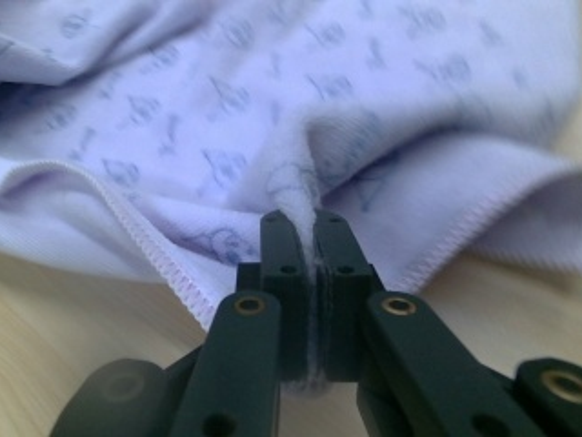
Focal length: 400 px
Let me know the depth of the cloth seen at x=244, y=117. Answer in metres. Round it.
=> 0.19 m
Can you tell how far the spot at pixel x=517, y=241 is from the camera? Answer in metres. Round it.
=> 0.15 m
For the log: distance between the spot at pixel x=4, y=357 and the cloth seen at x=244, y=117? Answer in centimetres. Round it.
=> 16 cm
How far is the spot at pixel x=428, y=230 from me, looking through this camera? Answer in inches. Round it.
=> 6 in
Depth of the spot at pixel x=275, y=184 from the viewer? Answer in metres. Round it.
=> 0.14 m
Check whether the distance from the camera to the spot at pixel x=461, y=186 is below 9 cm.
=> no
